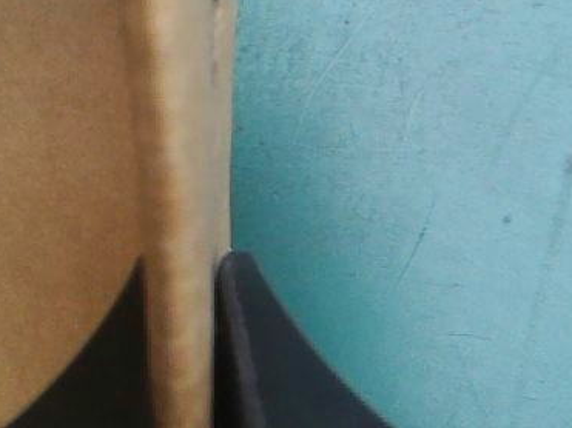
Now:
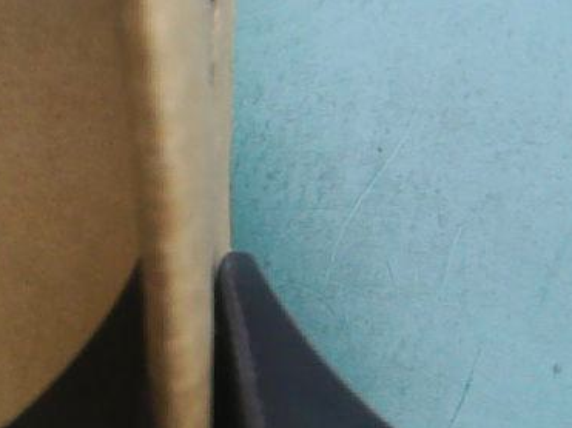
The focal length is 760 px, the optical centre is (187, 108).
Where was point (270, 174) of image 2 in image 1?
[244, 48]
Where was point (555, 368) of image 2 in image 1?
[506, 219]
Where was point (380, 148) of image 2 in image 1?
[347, 21]
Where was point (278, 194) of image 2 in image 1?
[250, 66]
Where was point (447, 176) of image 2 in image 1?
[410, 45]
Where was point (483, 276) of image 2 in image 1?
[440, 136]
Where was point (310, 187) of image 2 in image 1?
[280, 58]
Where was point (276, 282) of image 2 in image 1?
[247, 146]
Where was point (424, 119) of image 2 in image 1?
out of view
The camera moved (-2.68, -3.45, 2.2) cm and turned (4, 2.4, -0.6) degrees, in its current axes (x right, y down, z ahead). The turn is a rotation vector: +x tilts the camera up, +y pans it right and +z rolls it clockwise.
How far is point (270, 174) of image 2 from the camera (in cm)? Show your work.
In image 1: (244, 48)
Lens distortion: small
With the camera's turn undone = (244, 48) rotated by (-4, -2.4, 0.6) degrees = (212, 102)
Parallax in y = 102 - 174 = -72 px
Pixels from centre = 102 - 108 = -6 px
Depth = (focal length * move down - pixels from centre * move ahead) / parallax = (760 * (-3.45) - (-6) * 2.2) / (-72) = (-2622 - (-13.2)) / (-72) = -2608.8 / (-72) = 36.2 cm
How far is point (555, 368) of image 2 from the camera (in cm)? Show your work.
In image 1: (506, 219)
Lens distortion: small
With the camera's turn undone = (506, 219) rotated by (-4, -2.4, 0.6) degrees = (472, 275)
Parallax in y = 275 - 368 = -93 px
Pixels from centre = 275 - 108 = 167 px
Depth = (focal length * move down - pixels from centre * move ahead) / parallax = (760 * (-3.45) - 167 * 2.2) / (-93) = (-2622 - 367.4) / (-93) = -2989.4 / (-93) = 32.1 cm
